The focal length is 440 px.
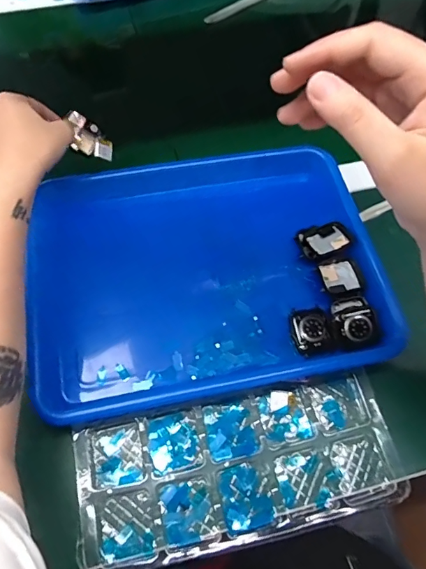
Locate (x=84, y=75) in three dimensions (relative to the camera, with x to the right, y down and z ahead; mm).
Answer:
(-362, -585, 1218)

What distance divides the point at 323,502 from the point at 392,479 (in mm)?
61

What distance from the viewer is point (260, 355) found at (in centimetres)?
39.9

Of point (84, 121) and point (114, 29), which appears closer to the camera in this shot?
point (84, 121)

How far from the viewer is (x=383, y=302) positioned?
0.409 m

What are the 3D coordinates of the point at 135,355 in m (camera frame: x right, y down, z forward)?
(-0.072, 0.066, 0.403)

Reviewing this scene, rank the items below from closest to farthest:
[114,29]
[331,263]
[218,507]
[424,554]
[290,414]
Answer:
[218,507] < [290,414] < [331,263] < [424,554] < [114,29]

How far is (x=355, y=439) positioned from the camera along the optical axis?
15.07 inches

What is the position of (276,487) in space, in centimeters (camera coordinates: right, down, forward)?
(5.3, 16.8, 36.2)

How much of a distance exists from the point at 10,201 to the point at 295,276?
259mm

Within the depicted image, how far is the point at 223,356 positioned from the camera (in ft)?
1.308

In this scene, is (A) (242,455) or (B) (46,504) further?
(B) (46,504)

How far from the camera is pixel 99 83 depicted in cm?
123.4

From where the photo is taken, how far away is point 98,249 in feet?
1.520

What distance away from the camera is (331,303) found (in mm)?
412

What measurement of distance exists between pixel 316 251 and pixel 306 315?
0.068 m

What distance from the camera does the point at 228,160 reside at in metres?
0.493

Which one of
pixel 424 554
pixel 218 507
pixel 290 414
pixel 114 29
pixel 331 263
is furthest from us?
pixel 114 29

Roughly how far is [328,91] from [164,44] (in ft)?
3.549

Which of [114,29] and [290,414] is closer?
[290,414]

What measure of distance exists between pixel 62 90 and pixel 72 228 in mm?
965

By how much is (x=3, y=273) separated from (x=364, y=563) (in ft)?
1.488

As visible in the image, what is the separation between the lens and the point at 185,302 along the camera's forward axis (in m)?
0.436
